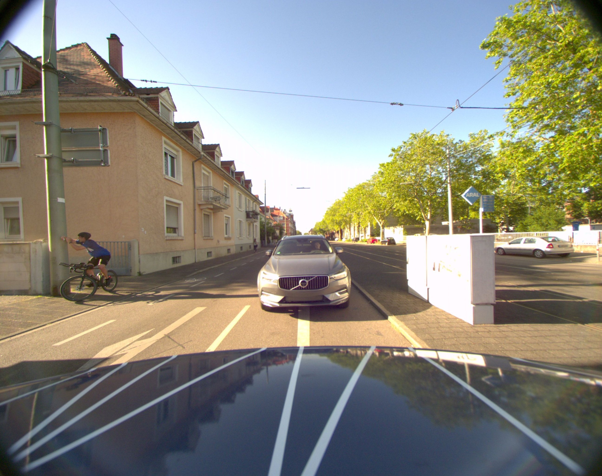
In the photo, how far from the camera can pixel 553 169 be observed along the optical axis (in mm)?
12937

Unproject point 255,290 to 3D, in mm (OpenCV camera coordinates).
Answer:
(-919, 974, 4144)

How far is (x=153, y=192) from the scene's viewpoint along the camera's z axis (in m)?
10.3

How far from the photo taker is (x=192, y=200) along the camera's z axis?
45.5 ft

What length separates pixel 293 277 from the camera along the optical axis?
394cm

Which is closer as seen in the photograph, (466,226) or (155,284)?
(155,284)

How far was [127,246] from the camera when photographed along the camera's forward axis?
8910 millimetres

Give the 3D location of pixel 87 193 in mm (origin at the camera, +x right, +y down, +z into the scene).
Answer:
(-9332, -2031, 9186)

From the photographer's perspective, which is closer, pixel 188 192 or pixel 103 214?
pixel 103 214

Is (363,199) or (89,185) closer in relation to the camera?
(89,185)

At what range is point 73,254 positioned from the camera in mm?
5816

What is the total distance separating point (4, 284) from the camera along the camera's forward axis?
19.1ft

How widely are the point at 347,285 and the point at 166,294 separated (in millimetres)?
6085

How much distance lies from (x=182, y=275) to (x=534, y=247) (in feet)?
70.4

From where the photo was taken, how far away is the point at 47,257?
575 centimetres

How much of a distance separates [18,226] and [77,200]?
9.29 ft

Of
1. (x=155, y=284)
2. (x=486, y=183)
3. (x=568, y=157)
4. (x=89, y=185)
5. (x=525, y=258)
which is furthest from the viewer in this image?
(x=486, y=183)

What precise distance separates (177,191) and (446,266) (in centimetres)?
1331

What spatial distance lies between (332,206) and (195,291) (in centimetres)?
7217

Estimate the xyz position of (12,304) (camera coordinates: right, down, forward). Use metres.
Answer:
(-7.53, 1.67, 5.50)

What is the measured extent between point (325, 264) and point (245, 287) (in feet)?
13.5

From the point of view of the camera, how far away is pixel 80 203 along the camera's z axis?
30.1 feet

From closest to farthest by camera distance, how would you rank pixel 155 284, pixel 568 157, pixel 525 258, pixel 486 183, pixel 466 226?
pixel 155 284, pixel 568 157, pixel 525 258, pixel 486 183, pixel 466 226
